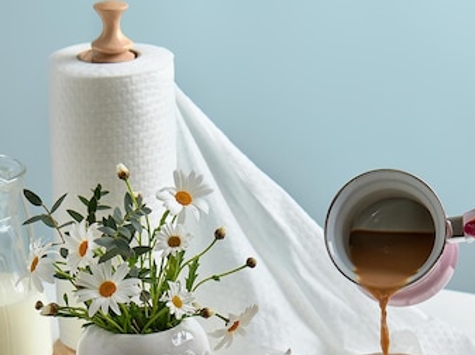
the paper towel roll depth value	1.63 m
the wooden paper towel holder at [96, 54] camera depth	1.65 m
distance from the paper towel roll at [112, 128] to the pink enamel saucepan at [405, 217]	0.28 m
the spot at [40, 257] depth	1.51 m
the pink enamel saucepan camera distance	1.49 m
